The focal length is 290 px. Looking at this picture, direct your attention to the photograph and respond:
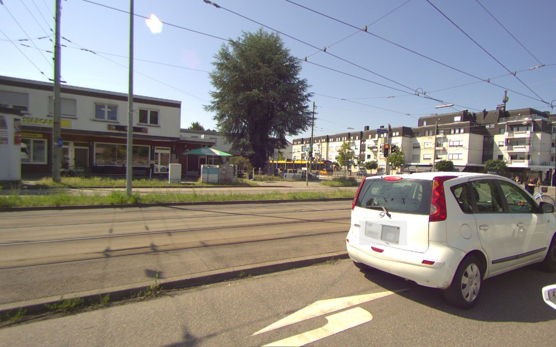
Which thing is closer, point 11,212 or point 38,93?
point 11,212

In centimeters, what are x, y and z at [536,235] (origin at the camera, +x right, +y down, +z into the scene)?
(384, 87, 427)

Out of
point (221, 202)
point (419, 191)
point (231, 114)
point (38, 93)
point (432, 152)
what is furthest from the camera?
point (432, 152)

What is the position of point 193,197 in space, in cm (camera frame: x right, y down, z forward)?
(-333, 80, 1089)

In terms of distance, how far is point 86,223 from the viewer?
666cm

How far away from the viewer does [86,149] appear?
25.5m

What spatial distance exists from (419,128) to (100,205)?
75039 millimetres

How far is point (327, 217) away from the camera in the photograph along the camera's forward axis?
8715mm

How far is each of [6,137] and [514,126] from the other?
77619 mm

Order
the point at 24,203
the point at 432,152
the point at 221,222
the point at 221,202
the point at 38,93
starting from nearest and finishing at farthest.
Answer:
the point at 221,222
the point at 24,203
the point at 221,202
the point at 38,93
the point at 432,152

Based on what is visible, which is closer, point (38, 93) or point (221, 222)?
point (221, 222)

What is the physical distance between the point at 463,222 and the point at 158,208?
329 inches

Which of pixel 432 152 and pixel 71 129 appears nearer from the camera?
pixel 71 129

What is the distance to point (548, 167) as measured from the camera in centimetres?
5412

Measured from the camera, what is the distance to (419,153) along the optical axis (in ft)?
231

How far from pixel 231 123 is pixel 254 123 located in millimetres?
4087

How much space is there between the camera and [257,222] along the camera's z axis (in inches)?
302

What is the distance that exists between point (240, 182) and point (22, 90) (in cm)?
1722

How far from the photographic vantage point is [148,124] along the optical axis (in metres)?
25.4

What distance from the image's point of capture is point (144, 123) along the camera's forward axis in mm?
25223

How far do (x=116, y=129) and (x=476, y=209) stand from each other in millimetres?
26505

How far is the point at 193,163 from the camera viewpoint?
30.7 m

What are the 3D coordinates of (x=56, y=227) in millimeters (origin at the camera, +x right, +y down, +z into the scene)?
(-4801, 1073, 6124)
